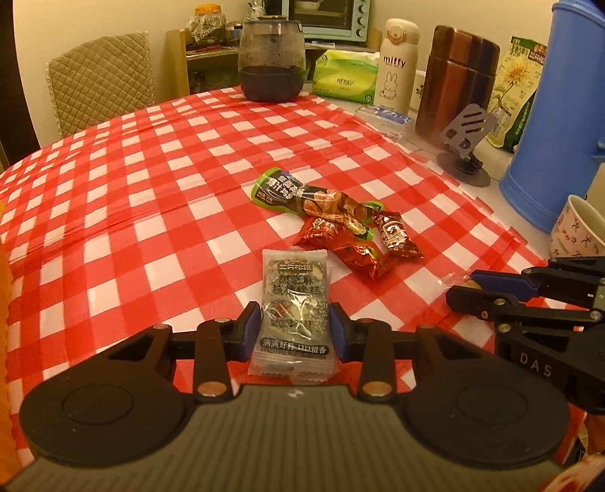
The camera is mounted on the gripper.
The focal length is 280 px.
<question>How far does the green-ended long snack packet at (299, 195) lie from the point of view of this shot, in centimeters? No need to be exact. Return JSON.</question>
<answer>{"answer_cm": 24}</answer>
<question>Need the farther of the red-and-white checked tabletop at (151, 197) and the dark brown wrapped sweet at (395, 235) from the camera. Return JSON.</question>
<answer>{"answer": "red-and-white checked tabletop"}</answer>
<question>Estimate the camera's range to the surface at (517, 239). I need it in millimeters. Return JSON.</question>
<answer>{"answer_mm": 241}</answer>
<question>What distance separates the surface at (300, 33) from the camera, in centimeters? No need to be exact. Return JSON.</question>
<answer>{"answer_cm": 41}</answer>
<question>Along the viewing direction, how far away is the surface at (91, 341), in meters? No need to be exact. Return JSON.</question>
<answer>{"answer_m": 0.15}</answer>
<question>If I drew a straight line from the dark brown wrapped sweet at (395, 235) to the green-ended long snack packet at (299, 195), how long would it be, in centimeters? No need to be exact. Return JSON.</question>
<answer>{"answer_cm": 9}</answer>
